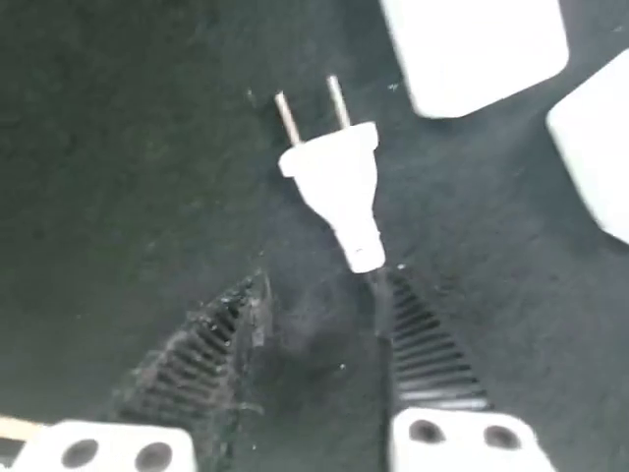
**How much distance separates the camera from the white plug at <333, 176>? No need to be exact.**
~11 cm

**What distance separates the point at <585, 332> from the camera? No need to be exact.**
~15 cm

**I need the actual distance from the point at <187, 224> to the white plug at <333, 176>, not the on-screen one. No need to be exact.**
~4 cm

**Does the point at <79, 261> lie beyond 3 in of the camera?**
Yes

